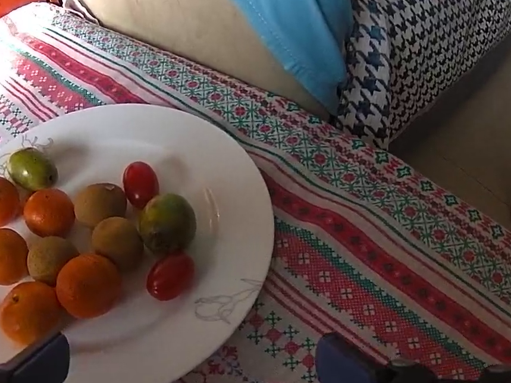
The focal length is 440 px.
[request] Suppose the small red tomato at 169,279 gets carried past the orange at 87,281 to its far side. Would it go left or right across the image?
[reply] Left.
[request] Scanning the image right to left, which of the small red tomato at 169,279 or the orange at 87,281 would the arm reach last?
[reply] The orange.
